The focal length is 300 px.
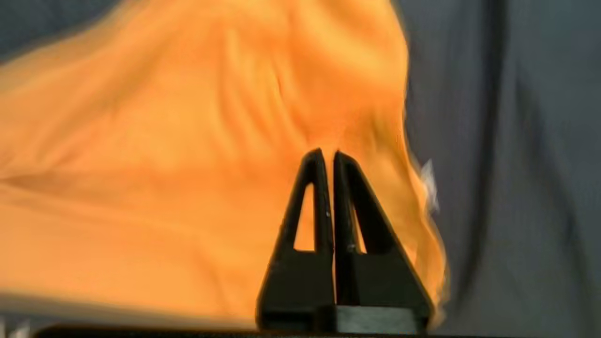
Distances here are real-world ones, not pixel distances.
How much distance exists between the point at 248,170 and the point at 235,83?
0.063m

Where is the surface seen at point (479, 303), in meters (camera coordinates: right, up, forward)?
(0.155, -0.117, 0.261)

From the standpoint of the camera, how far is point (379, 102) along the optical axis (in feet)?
0.710

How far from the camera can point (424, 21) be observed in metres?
0.237

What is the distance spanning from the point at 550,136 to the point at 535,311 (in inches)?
6.07

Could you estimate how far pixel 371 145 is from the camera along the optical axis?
8.88 inches

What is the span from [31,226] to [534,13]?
0.417 meters

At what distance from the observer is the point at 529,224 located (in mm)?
254

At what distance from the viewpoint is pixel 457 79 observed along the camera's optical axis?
23.9 cm

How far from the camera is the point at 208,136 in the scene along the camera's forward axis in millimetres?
217

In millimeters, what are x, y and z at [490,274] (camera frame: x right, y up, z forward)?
(162, -90, 258)

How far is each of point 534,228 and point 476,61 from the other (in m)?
0.149

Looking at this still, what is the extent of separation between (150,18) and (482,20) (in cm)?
25.4

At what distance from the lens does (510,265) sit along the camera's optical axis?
258 mm

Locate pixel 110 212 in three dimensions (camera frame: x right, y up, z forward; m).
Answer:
(-0.143, -0.032, 0.226)

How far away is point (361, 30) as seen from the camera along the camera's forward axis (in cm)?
21.2

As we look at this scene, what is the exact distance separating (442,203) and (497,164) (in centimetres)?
5.5

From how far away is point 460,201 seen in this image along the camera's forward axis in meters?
0.246
